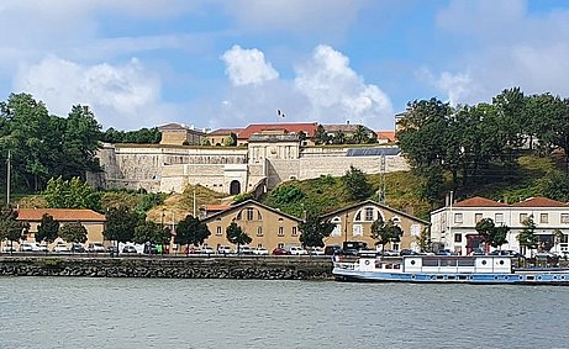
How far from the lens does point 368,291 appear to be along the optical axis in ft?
230

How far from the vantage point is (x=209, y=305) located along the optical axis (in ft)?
181

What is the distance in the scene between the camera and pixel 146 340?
38.0 m

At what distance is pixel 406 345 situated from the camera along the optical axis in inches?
1465

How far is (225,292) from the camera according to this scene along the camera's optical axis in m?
65.5

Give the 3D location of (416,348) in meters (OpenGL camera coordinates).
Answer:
(4.20, -5.53, -36.42)

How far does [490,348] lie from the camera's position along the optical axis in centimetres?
3649

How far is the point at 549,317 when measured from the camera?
50001 mm

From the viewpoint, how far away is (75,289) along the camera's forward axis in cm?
6901

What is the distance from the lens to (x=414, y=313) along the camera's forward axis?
5200cm
